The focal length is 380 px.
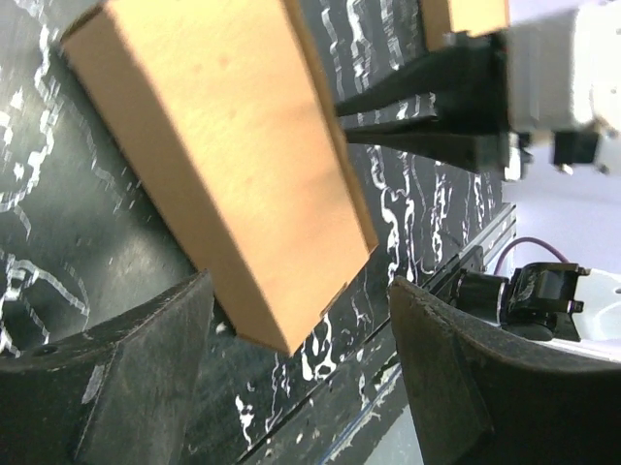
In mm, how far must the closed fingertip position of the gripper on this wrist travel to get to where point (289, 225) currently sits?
59

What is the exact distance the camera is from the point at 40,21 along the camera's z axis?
0.158m

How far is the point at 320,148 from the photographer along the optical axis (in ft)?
0.708

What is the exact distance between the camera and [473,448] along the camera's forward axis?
77 millimetres

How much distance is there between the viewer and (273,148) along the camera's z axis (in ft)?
0.625

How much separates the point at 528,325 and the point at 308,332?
1.106ft

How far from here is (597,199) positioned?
2.044 ft

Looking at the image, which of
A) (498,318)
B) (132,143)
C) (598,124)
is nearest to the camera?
(598,124)

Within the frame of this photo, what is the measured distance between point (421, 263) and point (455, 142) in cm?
25.1

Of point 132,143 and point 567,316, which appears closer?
point 132,143

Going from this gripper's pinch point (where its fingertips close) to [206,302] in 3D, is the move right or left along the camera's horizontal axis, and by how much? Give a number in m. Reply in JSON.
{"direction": "left", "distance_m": 0.035}

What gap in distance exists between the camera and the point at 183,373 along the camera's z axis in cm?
11.7

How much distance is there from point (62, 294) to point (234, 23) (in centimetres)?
14.5

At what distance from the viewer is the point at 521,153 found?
0.680ft

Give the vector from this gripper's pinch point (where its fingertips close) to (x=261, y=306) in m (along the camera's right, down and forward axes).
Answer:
(-0.020, 0.019, 0.053)

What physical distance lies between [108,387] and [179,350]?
1.60 inches

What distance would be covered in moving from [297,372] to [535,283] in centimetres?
31.4

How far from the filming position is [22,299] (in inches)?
6.33

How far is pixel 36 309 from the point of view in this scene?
0.165 m

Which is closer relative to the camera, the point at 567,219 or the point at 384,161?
the point at 384,161

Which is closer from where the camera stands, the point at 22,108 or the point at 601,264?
the point at 22,108

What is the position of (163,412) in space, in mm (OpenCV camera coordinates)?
(-37, 47, 100)

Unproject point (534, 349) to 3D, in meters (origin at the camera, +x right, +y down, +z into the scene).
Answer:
(0.047, 0.024, 0.077)

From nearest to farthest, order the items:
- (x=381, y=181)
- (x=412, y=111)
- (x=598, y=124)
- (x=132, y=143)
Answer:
(x=598, y=124) → (x=132, y=143) → (x=381, y=181) → (x=412, y=111)

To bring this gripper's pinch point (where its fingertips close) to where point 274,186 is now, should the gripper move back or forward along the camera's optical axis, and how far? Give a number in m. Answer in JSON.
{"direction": "forward", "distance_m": 0.044}

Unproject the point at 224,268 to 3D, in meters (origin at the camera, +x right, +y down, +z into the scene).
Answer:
(-0.041, 0.018, 0.200)

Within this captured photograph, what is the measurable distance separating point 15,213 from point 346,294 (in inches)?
9.80
